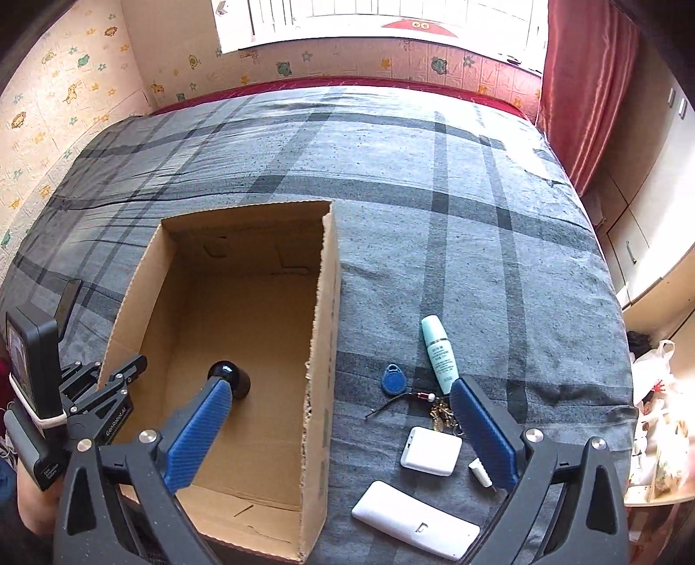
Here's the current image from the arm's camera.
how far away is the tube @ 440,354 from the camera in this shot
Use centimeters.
25.9

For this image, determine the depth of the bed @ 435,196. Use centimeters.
40.0

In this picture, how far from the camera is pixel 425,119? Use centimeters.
53.5

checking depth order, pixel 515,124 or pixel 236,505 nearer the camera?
pixel 236,505

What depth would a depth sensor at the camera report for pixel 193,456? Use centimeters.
7.1

